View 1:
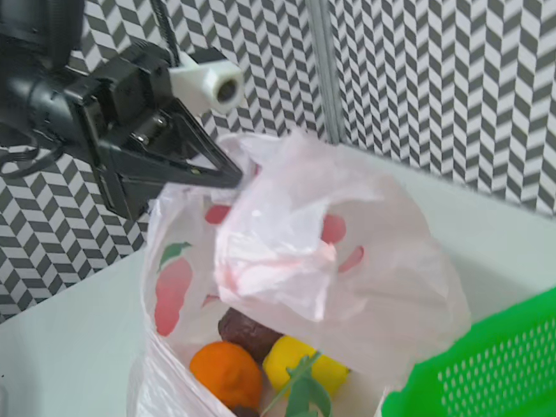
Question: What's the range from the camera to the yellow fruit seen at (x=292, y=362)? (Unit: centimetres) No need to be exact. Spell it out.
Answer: Forty-two centimetres

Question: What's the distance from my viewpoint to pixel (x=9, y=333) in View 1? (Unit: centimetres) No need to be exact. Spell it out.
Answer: Sixty-two centimetres

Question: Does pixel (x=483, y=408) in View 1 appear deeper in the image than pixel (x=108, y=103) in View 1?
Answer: Yep

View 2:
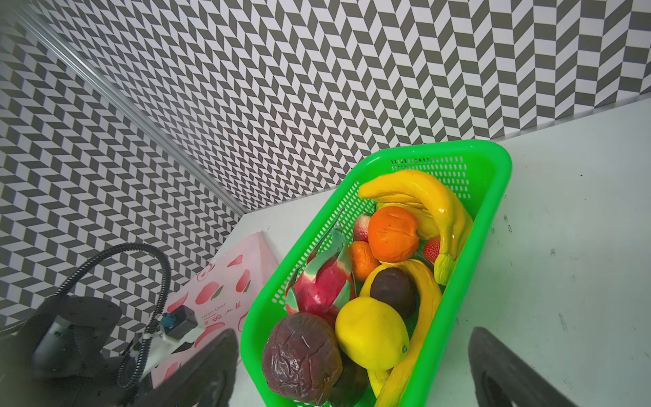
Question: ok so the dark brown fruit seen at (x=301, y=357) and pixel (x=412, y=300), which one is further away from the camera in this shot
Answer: Pixel (x=412, y=300)

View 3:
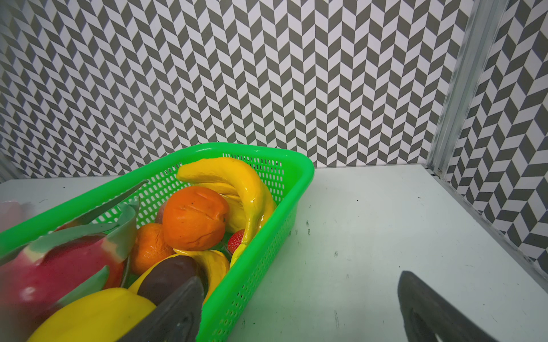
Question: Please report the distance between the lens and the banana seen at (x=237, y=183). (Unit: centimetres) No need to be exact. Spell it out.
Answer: Twenty-four centimetres

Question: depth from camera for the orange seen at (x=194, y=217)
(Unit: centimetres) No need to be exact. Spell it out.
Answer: Twenty-one centimetres

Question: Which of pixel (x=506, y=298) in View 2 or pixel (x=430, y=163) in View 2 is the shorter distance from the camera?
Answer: Pixel (x=506, y=298) in View 2

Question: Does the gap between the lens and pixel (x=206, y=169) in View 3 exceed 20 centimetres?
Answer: Yep

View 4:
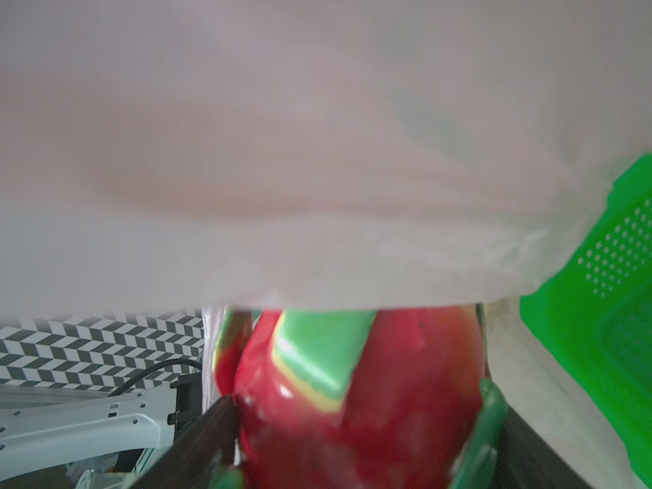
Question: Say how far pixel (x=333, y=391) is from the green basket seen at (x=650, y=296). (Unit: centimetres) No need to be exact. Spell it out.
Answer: Thirty centimetres

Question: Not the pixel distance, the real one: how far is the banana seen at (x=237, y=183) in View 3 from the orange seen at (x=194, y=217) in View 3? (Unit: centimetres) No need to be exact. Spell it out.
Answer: Six centimetres

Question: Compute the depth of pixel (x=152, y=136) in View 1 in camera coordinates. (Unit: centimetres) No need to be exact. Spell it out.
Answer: Thirty centimetres

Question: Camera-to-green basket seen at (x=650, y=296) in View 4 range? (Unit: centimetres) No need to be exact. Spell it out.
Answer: Twenty-one centimetres

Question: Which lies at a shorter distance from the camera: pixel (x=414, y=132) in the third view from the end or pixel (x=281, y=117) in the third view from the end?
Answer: Pixel (x=414, y=132) in the third view from the end

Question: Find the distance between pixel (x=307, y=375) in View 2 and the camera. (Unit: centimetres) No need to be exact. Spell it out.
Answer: Twenty centimetres

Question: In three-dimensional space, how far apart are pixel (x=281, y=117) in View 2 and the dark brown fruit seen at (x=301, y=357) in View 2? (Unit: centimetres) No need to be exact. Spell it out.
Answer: Fifty centimetres

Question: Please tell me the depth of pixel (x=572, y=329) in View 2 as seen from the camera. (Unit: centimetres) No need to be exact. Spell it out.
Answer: Twenty-one centimetres

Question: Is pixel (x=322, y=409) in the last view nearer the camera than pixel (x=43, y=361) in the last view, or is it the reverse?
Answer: Pixel (x=322, y=409) in the last view

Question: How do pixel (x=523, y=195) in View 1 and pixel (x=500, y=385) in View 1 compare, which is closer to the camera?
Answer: Pixel (x=500, y=385) in View 1

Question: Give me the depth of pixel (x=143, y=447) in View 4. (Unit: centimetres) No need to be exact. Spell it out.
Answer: Thirty-five centimetres

